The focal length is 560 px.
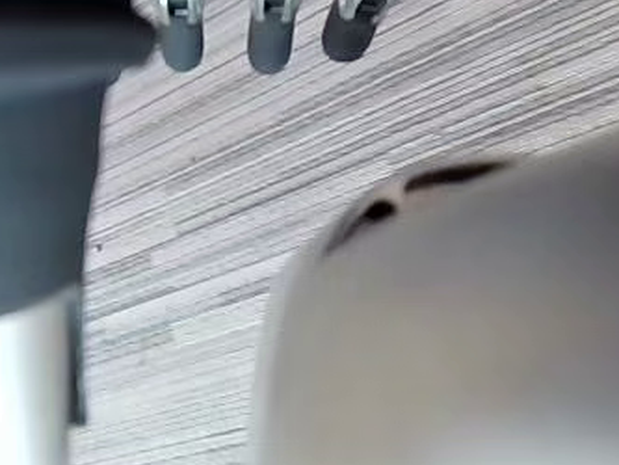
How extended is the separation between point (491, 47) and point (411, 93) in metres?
0.08

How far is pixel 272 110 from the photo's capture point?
2.157 feet

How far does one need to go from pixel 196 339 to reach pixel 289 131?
0.27 metres

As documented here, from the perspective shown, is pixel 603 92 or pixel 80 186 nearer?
pixel 80 186

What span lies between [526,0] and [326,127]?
0.729 ft

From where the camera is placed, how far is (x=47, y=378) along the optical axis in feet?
0.19

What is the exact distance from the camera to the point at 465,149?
0.59 m

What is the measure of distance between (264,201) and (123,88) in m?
0.27

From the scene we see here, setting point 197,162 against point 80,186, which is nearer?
point 80,186

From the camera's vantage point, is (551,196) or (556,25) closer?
(551,196)

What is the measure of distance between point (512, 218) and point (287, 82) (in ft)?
2.02

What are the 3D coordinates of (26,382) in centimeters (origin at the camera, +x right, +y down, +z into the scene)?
(-3.0, 1.6, 5.6)

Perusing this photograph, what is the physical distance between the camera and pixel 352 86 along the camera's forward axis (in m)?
0.63

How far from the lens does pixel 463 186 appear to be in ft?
0.26

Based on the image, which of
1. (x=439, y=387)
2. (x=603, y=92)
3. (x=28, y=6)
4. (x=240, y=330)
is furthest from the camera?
(x=240, y=330)

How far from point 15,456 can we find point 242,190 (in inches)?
23.93

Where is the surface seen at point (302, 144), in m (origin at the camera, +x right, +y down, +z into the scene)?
(-0.009, -0.100, 0.642)

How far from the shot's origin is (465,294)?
2.55 inches

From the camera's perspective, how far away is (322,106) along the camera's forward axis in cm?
63.9

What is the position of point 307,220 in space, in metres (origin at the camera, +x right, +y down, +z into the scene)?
(-0.003, -0.014, 0.633)

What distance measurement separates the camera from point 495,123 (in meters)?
0.59

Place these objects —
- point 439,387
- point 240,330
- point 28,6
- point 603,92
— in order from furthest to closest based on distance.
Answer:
point 240,330, point 603,92, point 439,387, point 28,6

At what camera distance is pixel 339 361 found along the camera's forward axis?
70 millimetres
